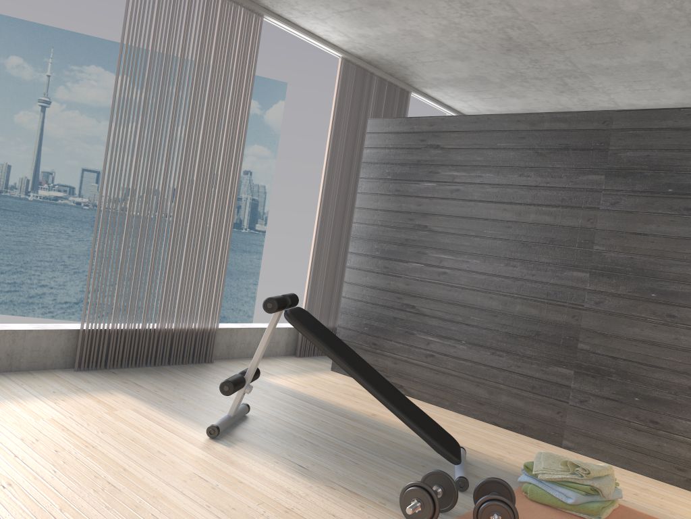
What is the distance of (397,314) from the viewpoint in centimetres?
467

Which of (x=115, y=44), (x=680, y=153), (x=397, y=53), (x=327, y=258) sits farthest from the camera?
(x=115, y=44)

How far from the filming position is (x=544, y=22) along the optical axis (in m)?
4.09

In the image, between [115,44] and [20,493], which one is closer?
[20,493]

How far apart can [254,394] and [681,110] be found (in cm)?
314

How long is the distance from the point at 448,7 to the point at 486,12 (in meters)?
0.26

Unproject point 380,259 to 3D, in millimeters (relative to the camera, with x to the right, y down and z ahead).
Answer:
(280, 3, 4816)

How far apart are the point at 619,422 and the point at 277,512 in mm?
2278

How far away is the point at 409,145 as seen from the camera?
15.5ft

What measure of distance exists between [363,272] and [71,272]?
2992cm

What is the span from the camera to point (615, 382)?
11.8 feet

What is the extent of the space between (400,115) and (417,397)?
9.73 feet

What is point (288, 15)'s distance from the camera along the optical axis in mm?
4668

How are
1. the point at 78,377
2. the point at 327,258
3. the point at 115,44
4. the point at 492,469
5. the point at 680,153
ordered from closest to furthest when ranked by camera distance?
the point at 492,469 < the point at 680,153 < the point at 78,377 < the point at 327,258 < the point at 115,44

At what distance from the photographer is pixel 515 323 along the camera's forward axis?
4.04m

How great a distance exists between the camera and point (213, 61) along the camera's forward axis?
4350 millimetres

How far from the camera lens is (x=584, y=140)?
3.84 metres

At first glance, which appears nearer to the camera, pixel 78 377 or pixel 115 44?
pixel 78 377

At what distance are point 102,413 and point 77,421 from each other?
0.58ft

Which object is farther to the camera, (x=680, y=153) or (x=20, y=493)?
(x=680, y=153)

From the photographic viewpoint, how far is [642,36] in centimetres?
408

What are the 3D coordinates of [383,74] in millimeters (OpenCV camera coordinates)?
(366, -1773, 5749)

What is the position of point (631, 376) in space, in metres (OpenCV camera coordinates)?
(1.69, 0.69, 3.55)
